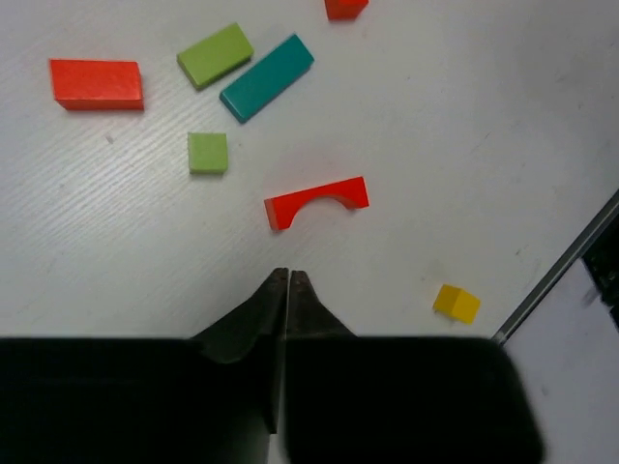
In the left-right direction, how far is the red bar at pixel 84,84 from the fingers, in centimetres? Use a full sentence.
Seen from the wrist camera, the red bar at pixel 84,84 is offset from the fingertips by 13.1 cm to the left.

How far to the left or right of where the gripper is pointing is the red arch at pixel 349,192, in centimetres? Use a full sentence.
To line the gripper up with the red arch at pixel 349,192, it needs to move 4.1 cm to the right.

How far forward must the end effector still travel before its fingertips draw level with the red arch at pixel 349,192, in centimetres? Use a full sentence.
For the fingertips to be even with the red arch at pixel 349,192, the arm must advance 12.8 cm.

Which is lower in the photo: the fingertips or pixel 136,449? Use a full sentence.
Pixel 136,449 is lower in the photo.

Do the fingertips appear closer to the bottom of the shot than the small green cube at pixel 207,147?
Yes.

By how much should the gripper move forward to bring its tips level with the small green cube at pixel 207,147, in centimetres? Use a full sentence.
The approach-axis offset between the TCP and the small green cube at pixel 207,147 is 12.7 cm.

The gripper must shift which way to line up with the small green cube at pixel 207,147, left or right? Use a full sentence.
Relative to the gripper, the small green cube at pixel 207,147 is on the left.

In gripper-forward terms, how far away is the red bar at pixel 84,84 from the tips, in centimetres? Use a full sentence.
The axial distance from the jaws to the red bar at pixel 84,84 is 13.7 cm.

